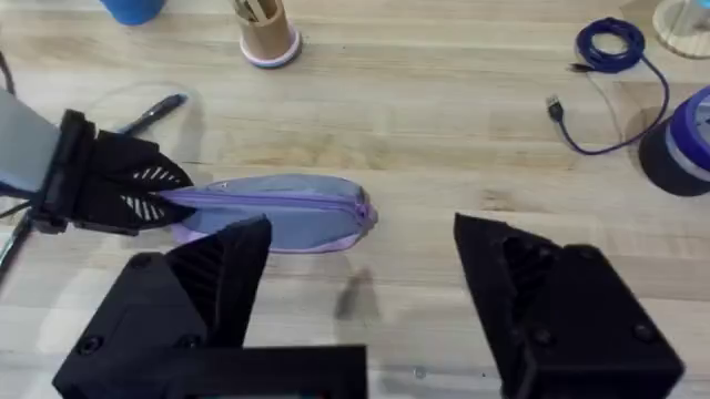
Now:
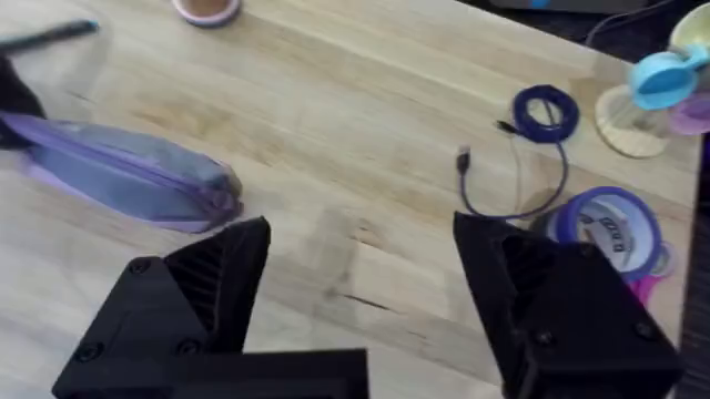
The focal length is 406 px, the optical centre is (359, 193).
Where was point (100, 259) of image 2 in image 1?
[272, 299]
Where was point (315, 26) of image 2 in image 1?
[373, 34]
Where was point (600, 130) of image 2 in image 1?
[666, 43]
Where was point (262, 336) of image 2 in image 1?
[441, 321]
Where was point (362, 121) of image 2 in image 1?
[449, 104]
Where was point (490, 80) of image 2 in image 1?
[548, 31]
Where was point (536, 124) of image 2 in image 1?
[607, 56]
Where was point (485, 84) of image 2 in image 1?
[544, 36]
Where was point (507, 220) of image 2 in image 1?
[615, 151]
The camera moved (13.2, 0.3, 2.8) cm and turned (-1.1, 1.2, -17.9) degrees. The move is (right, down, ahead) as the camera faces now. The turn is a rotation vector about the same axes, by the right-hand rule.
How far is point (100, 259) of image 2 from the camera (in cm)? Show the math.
In image 1: (272, 299)
Lens distortion: small
Corrected for the turn = (272, 299) rotated by (1.1, -1.2, 17.9) degrees = (236, 258)
Disparity in x = 236 - 100 = 136 px
Pixels from centre = 236 - 359 = -123 px
Depth = (focal length * move right - pixels from centre * move ahead) / disparity = (406 * 13.2 - (-123) * 2.8) / 136 = (5359.2 - (-344.4)) / 136 = 5703.6 / 136 = 41.9 cm
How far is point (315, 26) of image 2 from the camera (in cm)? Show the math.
In image 1: (373, 34)
Lens distortion: small
Corrected for the turn = (373, 34) rotated by (1.1, -1.2, 17.9) degrees = (414, 36)
Disparity in x = 414 - 315 = 99 px
Pixels from centre = 414 - 359 = 55 px
Depth = (focal length * move right - pixels from centre * move ahead) / disparity = (406 * 13.2 - 55 * 2.8) / 99 = (5359.2 - 154) / 99 = 5205.2 / 99 = 52.6 cm
